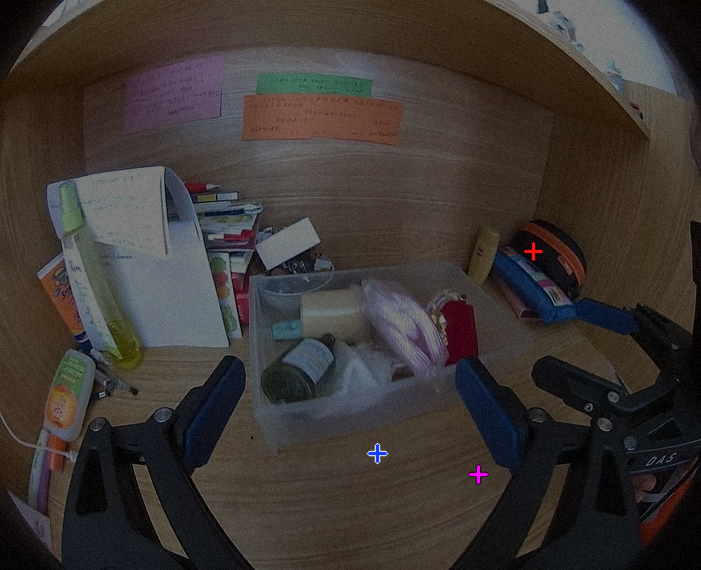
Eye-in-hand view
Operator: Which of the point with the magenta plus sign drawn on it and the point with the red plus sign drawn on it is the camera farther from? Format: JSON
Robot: {"value": "point with the red plus sign drawn on it"}
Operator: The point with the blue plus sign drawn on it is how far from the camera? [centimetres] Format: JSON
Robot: {"value_cm": 20.0}
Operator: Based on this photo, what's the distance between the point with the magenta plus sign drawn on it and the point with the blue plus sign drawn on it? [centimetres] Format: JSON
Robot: {"value_cm": 9.7}
